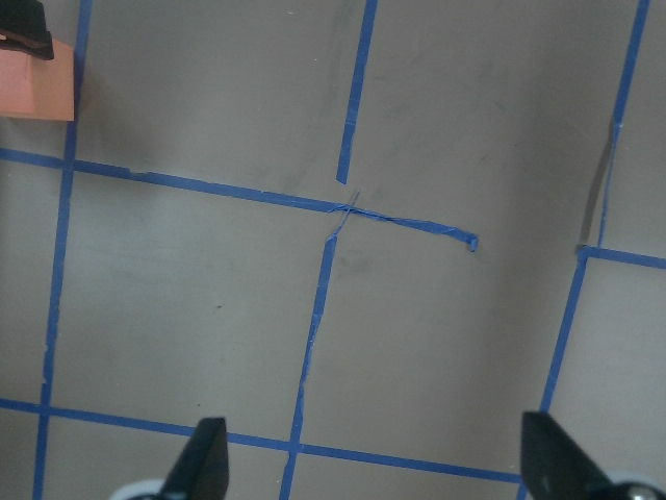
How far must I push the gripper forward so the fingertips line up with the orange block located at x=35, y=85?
8.9 in
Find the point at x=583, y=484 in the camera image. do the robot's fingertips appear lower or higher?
Higher
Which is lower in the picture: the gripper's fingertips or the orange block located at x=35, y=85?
The gripper's fingertips
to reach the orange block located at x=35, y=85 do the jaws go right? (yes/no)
No
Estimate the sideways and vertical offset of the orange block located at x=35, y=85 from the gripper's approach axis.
Left 9.6 in / up 6.4 in
